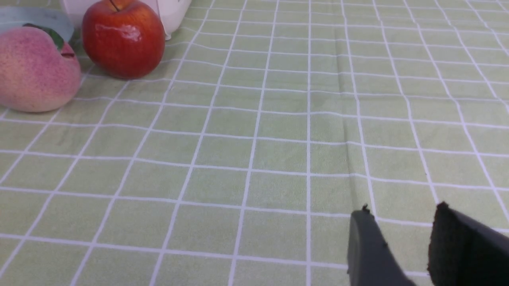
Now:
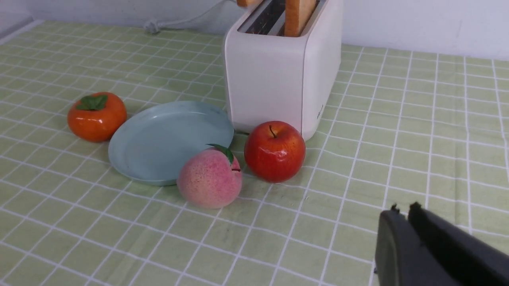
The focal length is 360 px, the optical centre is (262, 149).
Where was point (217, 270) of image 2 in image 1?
[47, 177]
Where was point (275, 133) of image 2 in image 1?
[119, 8]
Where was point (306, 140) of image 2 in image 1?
[168, 30]
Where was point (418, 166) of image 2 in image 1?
[298, 50]
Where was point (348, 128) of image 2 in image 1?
[221, 25]
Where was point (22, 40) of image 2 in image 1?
out of view
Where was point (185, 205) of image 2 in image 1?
[4, 114]
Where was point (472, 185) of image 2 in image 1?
[353, 60]
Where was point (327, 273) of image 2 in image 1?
[200, 156]
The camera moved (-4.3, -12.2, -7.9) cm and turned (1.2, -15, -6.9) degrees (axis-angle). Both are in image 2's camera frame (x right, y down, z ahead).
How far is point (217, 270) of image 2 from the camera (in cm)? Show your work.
In image 1: (47, 177)
Lens distortion: small
Corrected for the turn = (47, 177) rotated by (-1.2, 15, 6.9) degrees = (158, 163)
Disparity in y = 163 − 270 = -107 px
Pixels from centre = 163 − 149 = 14 px
Depth = (focal length × move down − pixels from centre × move ahead) ÷ disparity = (360 × (-12.2) − 14 × (-7.9)) ÷ (-107) = (-4392 − (-110.6)) ÷ (-107) = -4281.4 ÷ (-107) = 40.0 cm
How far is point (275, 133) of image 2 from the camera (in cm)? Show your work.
In image 1: (119, 8)
Lens distortion: small
Corrected for the turn = (119, 8) rotated by (-1.2, 15, 6.9) degrees = (236, 15)
Disparity in y = 15 − 133 = -118 px
Pixels from centre = 15 − 149 = -134 px
Depth = (focal length × move down − pixels from centre × move ahead) ÷ disparity = (360 × (-12.2) − (-134) × (-7.9)) ÷ (-118) = (-4392 − 1058.6) ÷ (-118) = -5450.6 ÷ (-118) = 46.2 cm
